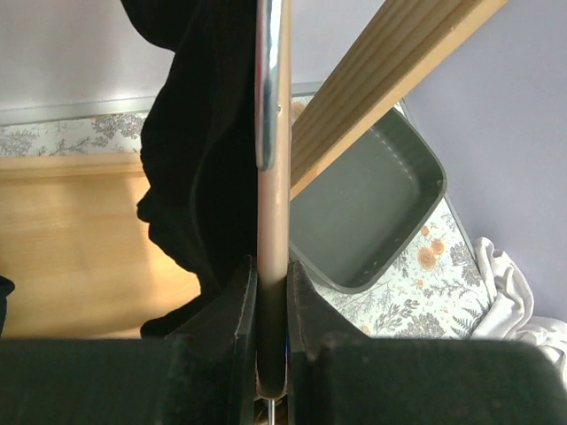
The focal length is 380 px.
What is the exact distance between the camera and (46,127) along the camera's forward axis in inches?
20.41

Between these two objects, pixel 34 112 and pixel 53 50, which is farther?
pixel 34 112

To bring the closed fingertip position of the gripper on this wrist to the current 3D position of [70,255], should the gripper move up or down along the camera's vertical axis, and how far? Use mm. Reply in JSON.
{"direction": "down", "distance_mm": 33}

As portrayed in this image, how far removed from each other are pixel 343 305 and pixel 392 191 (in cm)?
24.7

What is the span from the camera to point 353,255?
2.095ft

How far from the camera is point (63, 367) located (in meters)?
0.032

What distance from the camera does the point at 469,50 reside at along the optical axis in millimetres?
734

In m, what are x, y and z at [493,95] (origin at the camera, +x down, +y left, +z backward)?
(-0.221, -0.395, -0.716)

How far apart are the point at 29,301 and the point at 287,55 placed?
1.520 feet

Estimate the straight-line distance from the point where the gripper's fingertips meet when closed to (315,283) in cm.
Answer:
46.1

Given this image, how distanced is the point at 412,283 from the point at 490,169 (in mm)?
293

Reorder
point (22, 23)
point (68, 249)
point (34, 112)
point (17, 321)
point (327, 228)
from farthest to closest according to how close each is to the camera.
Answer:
point (327, 228) > point (34, 112) > point (68, 249) > point (17, 321) > point (22, 23)

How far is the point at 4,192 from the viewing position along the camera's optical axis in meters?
0.465

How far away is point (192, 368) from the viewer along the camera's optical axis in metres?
0.037

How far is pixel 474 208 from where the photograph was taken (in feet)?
2.643

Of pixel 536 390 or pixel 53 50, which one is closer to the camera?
pixel 536 390

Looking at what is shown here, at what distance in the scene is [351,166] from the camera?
702 mm

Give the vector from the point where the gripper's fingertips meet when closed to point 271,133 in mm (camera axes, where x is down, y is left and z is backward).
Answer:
(-46, 0, 30)

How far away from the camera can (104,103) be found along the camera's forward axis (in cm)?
56.1

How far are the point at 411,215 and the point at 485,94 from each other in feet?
0.929

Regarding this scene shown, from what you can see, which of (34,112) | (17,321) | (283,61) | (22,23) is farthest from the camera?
(34,112)

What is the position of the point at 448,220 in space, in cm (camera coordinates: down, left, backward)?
(1.7, -32.8, -75.7)

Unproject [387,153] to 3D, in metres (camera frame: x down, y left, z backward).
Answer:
(-0.116, -0.204, -0.750)

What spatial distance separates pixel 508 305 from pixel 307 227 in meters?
0.422

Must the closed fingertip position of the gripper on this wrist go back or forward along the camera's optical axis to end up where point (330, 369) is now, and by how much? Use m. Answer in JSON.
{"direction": "back", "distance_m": 0.115}

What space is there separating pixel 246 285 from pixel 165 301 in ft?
1.395
